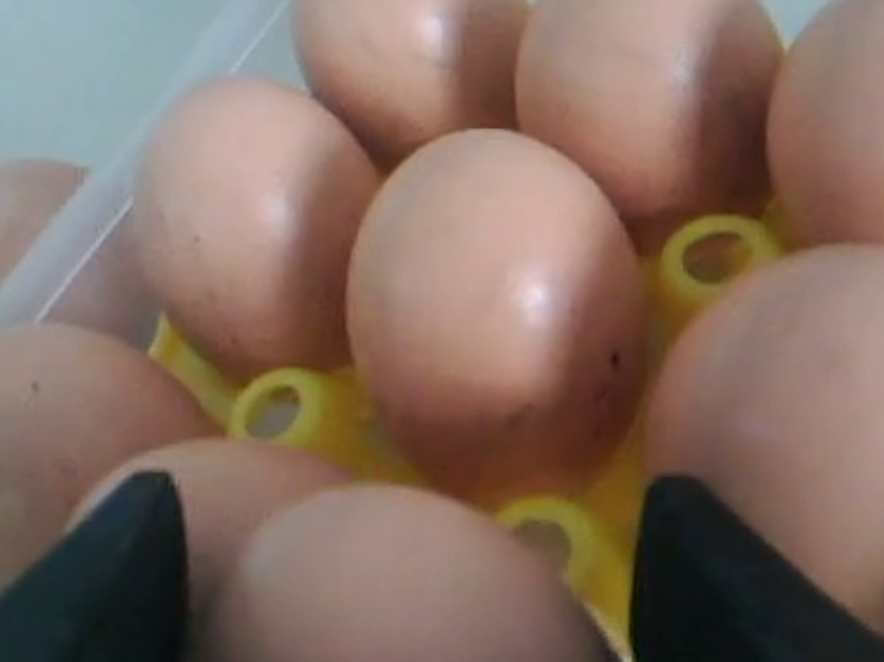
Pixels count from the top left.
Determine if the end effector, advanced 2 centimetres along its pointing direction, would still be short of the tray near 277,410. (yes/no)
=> yes
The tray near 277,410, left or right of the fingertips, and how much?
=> 2.0 centimetres left
